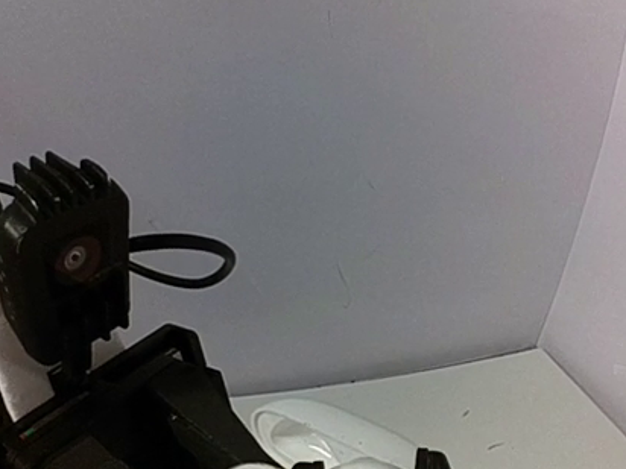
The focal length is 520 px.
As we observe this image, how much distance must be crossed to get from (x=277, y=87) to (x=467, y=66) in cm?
20.9

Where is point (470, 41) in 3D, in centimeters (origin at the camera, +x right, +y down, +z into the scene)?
(16.6, -20.7, 51.5)

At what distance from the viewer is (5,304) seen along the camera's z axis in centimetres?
12.8

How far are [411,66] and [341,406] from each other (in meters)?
0.404

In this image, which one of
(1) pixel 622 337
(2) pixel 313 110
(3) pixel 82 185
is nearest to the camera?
(3) pixel 82 185

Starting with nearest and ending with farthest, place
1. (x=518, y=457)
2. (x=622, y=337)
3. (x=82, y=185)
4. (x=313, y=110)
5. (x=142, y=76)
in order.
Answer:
(x=82, y=185)
(x=142, y=76)
(x=313, y=110)
(x=518, y=457)
(x=622, y=337)

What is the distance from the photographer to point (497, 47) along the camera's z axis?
52.7 centimetres

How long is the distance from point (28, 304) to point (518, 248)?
654 mm

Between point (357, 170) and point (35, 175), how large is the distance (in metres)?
0.448

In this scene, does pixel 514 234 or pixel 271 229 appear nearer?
pixel 271 229

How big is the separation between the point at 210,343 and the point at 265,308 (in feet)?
0.255

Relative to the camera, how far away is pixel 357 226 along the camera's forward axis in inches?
22.82

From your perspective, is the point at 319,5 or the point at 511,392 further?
the point at 511,392

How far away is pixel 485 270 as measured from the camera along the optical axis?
66.9 centimetres

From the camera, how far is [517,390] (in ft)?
2.164

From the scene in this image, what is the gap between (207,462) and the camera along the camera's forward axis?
0.149 meters

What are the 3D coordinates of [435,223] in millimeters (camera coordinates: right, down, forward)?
(145, -12, 608)

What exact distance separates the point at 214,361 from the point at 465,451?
12.38 inches

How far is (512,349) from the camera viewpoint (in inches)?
30.15

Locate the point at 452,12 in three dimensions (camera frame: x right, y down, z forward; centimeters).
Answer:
(14.1, -23.0, 49.4)

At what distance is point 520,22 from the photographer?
0.519 metres

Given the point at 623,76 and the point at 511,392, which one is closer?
the point at 623,76

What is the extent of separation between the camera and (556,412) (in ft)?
2.036
